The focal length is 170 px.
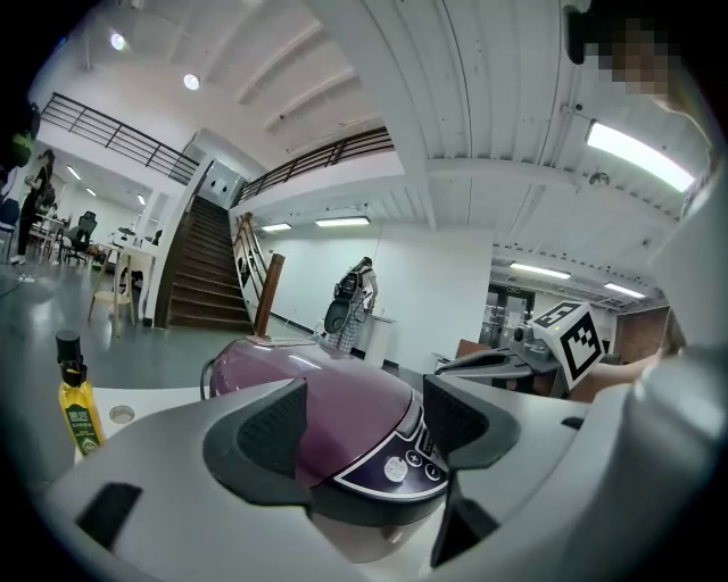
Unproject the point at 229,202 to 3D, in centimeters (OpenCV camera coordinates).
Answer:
(-564.1, -380.2, 563.3)

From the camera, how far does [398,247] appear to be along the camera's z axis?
2.996 m

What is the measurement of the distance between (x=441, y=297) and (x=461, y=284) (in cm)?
35.6

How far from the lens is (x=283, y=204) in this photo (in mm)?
3001

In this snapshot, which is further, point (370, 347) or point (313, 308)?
point (313, 308)

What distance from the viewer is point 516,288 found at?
369.8 centimetres

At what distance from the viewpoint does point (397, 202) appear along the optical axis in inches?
102.12

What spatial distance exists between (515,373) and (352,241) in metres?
3.561

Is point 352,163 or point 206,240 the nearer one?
point 352,163

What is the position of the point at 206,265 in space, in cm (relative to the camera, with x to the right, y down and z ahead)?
(-284.4, -50.8, 245.2)

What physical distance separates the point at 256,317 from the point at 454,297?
3.059m

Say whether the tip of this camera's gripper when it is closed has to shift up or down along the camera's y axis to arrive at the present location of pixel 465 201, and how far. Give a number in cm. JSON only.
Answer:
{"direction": "up", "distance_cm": 135.4}

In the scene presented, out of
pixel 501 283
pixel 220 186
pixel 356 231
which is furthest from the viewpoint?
pixel 220 186

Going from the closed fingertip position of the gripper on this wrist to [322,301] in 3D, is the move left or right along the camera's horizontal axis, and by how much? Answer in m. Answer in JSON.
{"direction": "left", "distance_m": 0.883}

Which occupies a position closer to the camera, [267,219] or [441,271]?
[441,271]

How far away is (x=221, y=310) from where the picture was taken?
2.133 metres

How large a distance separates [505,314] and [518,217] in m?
3.334

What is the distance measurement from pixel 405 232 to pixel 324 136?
5056 mm

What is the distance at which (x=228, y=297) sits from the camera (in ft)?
7.859

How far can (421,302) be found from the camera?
266.4cm

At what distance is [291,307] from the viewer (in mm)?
3977

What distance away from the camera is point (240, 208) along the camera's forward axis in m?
3.929

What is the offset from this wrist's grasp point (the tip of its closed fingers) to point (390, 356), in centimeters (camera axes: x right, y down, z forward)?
(43.2, 98.9, 262.3)

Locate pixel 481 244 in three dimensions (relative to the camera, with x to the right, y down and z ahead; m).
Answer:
(1.858, -0.769, 2.366)

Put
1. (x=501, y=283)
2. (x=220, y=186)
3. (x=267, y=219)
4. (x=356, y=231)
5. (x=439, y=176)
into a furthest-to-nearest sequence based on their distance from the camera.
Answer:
(x=220, y=186)
(x=267, y=219)
(x=501, y=283)
(x=356, y=231)
(x=439, y=176)

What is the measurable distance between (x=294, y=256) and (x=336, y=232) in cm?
136.4

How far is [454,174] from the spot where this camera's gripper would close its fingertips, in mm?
2178
